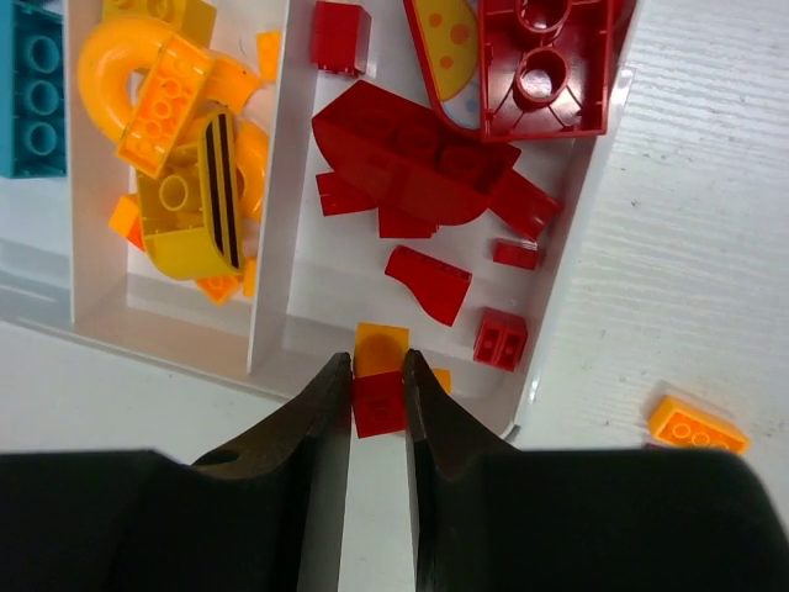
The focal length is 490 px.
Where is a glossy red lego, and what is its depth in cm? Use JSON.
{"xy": [439, 284], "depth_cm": 18.3}
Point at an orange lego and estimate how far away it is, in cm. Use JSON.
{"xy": [678, 424], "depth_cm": 19.0}
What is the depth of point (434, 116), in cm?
16.5
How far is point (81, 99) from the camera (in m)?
0.177
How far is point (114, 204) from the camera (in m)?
0.205
